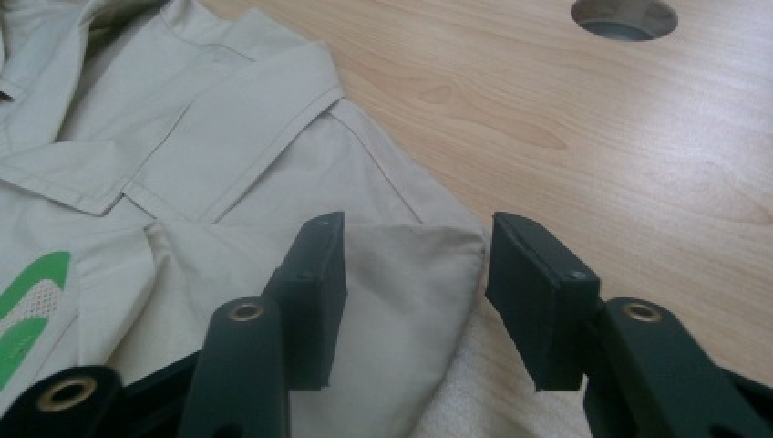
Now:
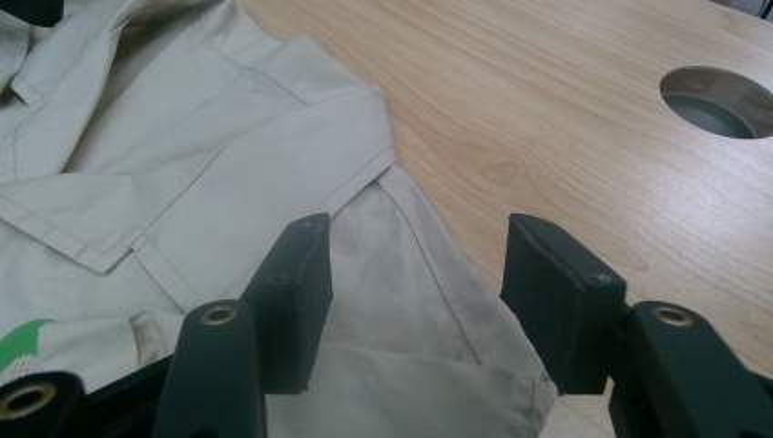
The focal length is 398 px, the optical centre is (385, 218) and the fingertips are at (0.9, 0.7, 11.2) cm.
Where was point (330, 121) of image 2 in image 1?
[282, 69]
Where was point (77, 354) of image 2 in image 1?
[103, 257]
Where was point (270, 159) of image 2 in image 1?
[234, 105]
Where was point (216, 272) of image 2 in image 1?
[197, 197]
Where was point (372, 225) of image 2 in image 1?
[327, 144]
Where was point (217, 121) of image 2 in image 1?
[185, 88]
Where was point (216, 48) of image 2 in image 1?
[177, 35]
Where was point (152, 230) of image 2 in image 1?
[139, 175]
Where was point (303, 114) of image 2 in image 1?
[260, 69]
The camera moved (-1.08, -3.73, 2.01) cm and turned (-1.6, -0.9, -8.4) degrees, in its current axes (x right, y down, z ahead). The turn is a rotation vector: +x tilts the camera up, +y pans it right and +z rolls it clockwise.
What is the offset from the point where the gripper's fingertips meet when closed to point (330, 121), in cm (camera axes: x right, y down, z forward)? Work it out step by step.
Same point in image 1: (282, 69)
Lens distortion: small
Without the rotation = (282, 69) rotated by (1.6, 0.9, 8.4) degrees = (311, 44)
Parallax in y = 44 - 121 = -77 px
Pixels from centre = 44 - 218 = -174 px
Depth = (focal length × move down - pixels from centre × move ahead) / parallax = (398 × (-3.73) - (-174) × 2.01) / (-77) = (-1484.54 - (-349.74)) / (-77) = -1134.8 / (-77) = 14.7 cm
Right of the camera = (x - centre x) × depth / focal length = (330 - 385) × 14.7 / 398 = -2.0 cm
Down from the camera = (y - centre y) × depth / focal length = (121 - 218) × 14.7 / 398 = -3.6 cm
From the fingertips = (right, down, depth) - fingertips = (-2.0, -3.6, 14.7) - (0.9, 0.7, 11.2) = (-2.9, -4.3, 3.5) cm
Would the fingertips close on that exact spot? no
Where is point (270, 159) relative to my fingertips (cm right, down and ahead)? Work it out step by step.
Same point in image 1: (234, 105)
Lens distortion: small
Without the rotation = (234, 105) rotated by (1.6, 0.9, 8.4) degrees = (259, 73)
Parallax in y = 73 - 159 = -86 px
Pixels from centre = 73 - 218 = -145 px
Depth = (focal length × move down - pixels from centre × move ahead) / parallax = (398 × (-3.73) - (-145) × 2.01) / (-86) = (-1484.54 - (-291.45)) / (-86) = -1193.09 / (-86) = 13.9 cm
Right of the camera = (x - centre x) × depth / focal length = (270 - 385) × 13.9 / 398 = -4.0 cm
Down from the camera = (y - centre y) × depth / focal length = (159 - 218) × 13.9 / 398 = -2.1 cm
From the fingertips = (right, down, depth) - fingertips = (-4.0, -2.1, 13.9) - (0.9, 0.7, 11.2) = (-4.9, -2.8, 2.7) cm
Would the fingertips close on that exact spot? no
